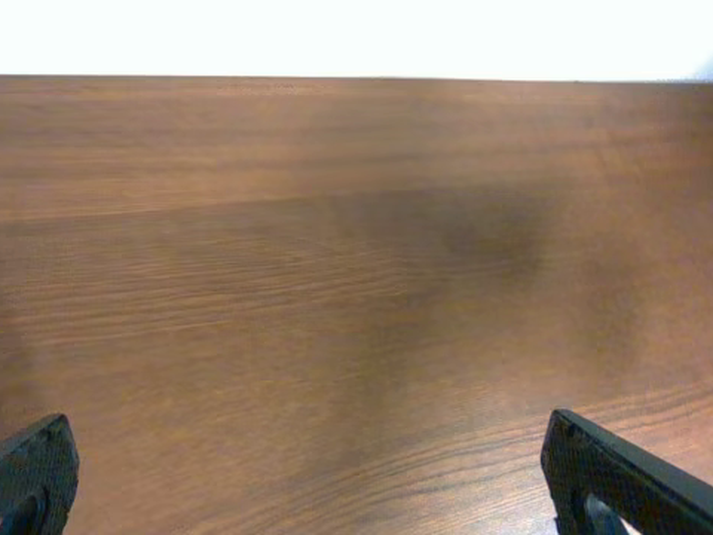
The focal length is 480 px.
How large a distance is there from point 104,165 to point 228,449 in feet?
0.83

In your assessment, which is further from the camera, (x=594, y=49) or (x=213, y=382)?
(x=594, y=49)

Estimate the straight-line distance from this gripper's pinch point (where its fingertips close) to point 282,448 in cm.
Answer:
27.7

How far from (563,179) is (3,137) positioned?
0.57 meters

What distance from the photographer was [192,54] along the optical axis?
44.0 cm

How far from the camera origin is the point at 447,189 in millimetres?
511

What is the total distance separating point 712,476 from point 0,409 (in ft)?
1.97

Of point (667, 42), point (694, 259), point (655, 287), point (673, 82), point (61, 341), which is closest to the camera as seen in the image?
point (61, 341)

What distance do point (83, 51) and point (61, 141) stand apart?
85 mm

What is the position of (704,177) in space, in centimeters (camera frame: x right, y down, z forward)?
(46.0, -11.9, 67.8)

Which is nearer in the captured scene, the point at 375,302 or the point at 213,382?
the point at 213,382

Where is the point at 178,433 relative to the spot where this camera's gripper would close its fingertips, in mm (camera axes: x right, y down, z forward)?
(-116, 83, 234)

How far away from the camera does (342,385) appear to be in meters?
0.39

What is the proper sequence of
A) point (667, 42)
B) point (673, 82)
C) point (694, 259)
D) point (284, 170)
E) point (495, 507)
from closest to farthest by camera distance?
point (495, 507)
point (284, 170)
point (694, 259)
point (667, 42)
point (673, 82)

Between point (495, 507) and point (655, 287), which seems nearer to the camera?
point (495, 507)

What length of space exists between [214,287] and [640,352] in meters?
0.42

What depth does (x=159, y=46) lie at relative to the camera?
0.42 metres

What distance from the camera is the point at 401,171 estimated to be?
19.68 inches

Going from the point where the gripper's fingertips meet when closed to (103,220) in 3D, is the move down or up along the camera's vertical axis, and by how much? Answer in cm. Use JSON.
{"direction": "up", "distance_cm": 7.2}

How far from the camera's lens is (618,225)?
0.58 metres

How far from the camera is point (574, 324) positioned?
49.4 cm

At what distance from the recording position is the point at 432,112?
552 mm

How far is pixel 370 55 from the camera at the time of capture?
51.7 centimetres

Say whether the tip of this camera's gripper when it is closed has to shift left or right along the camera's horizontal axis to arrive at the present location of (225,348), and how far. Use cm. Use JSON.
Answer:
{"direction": "left", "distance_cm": 9.2}

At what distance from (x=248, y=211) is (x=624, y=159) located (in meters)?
0.49

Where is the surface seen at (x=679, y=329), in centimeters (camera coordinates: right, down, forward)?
(34.2, 6.6, 54.1)

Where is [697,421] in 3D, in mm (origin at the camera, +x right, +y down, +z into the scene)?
(330, 150, 496)
